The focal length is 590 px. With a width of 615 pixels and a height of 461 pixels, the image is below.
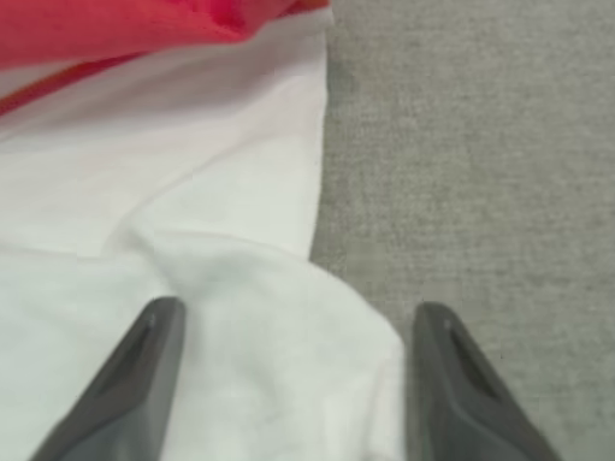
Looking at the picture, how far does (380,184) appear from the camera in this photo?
119 millimetres

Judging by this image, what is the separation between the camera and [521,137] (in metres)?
0.127

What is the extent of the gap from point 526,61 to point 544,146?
2.7 cm

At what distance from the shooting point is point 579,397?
0.093 m

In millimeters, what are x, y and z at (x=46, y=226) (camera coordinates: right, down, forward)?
(-48, -1, 109)

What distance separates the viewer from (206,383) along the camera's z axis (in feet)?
0.317

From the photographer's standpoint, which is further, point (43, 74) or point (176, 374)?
point (43, 74)

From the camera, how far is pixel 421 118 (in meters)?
0.130

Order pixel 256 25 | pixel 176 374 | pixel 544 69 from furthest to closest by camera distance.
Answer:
pixel 544 69 → pixel 256 25 → pixel 176 374

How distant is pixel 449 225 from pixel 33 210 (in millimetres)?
79

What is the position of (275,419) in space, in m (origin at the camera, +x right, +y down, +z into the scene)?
(-0.005, 0.030, 0.091)

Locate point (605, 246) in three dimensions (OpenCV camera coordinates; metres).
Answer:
(0.056, 0.003, 0.110)

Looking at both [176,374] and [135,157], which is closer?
[176,374]

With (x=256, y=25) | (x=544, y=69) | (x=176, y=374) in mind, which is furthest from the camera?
(x=544, y=69)

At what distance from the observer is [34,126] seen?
12.4 centimetres

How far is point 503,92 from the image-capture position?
0.135m

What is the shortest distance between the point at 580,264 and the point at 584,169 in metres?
0.024

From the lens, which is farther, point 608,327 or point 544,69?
point 544,69

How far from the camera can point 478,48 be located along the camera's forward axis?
0.144 m

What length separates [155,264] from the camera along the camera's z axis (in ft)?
0.350

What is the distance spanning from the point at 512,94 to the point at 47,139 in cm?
10.1

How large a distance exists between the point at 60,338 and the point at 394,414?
5.8 centimetres

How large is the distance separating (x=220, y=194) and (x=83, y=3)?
4.2 cm
